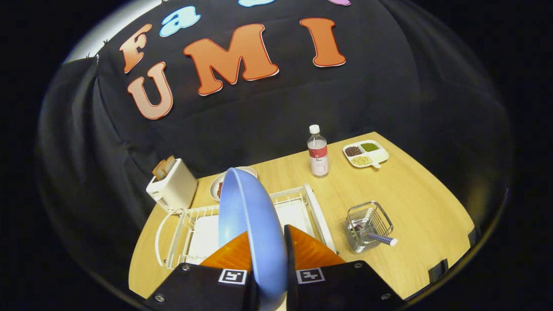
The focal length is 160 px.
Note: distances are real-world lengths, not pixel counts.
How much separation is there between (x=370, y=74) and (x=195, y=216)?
0.968 m

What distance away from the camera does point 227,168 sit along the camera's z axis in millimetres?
824

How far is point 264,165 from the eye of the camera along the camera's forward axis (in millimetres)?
716

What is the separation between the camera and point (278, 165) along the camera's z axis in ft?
2.257

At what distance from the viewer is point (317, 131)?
0.465 meters

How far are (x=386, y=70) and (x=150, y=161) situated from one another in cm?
137.9

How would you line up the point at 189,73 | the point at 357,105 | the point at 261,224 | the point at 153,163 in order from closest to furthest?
the point at 261,224
the point at 189,73
the point at 357,105
the point at 153,163

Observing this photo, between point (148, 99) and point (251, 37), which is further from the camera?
point (148, 99)

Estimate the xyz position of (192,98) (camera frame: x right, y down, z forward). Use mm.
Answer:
(-363, -289, 610)

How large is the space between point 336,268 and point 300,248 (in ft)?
0.118

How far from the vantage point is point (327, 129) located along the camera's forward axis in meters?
0.719

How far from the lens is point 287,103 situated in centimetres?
64.8

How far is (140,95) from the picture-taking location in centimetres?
55.9

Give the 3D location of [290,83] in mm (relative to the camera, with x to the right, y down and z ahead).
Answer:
(57, -333, 600)

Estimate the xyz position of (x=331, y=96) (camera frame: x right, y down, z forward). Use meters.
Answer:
(0.235, -0.288, 0.635)

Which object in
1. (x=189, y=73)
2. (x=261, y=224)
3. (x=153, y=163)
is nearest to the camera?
(x=261, y=224)

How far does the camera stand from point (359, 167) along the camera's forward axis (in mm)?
508

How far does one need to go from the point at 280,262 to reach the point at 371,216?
1.018 feet

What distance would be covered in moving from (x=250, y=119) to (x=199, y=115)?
0.772 ft

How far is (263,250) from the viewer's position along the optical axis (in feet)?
0.271

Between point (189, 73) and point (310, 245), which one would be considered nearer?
point (310, 245)

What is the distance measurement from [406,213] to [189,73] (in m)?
0.932

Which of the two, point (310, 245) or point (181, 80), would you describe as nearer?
point (310, 245)
